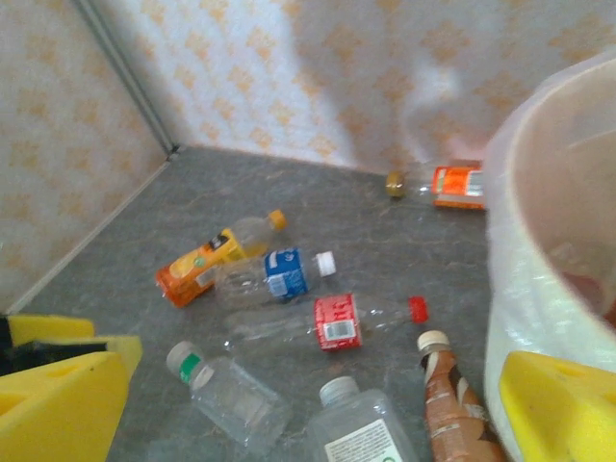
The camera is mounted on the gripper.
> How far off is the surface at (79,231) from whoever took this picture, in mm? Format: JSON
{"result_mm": 785}
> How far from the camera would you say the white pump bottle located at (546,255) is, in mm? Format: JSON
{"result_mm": null}
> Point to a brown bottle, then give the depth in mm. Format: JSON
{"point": [452, 399], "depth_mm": 346}
